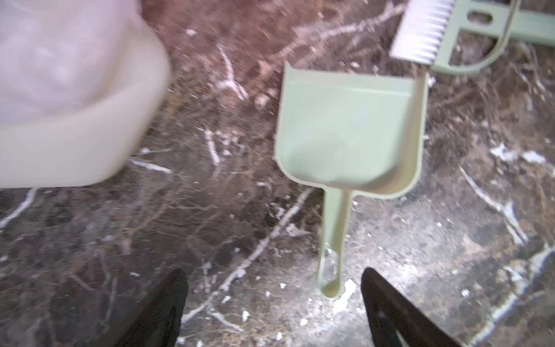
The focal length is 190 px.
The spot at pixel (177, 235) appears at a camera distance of 207 mm.
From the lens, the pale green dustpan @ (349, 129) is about 190 mm away.
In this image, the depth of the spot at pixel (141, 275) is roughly 208 mm.
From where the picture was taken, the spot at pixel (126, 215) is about 219 mm away.
